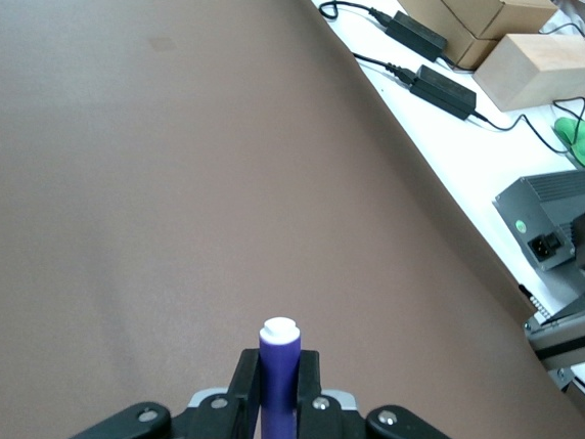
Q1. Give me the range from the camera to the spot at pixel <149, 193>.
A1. I'd estimate 37.7 centimeters.

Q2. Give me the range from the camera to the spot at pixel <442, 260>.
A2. I'd estimate 44.3 centimeters.

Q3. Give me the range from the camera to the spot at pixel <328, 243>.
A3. I'd estimate 40.9 centimeters.

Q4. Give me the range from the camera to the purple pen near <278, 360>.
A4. I'd estimate 14.6 centimeters.

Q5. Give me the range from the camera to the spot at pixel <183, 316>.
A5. I'd estimate 32.8 centimeters.

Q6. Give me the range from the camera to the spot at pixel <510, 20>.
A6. I'd estimate 64.9 centimeters.

